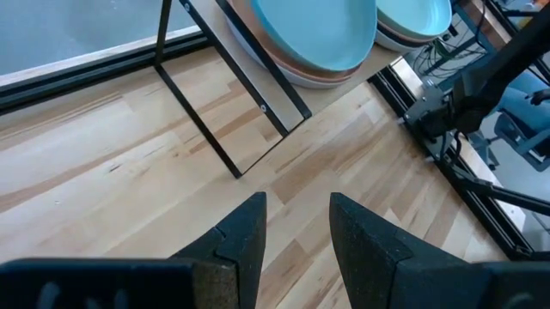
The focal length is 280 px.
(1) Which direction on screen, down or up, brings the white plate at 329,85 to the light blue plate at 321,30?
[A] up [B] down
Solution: A
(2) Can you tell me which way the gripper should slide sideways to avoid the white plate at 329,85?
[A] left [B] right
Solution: A
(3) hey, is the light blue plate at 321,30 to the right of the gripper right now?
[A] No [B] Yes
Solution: B
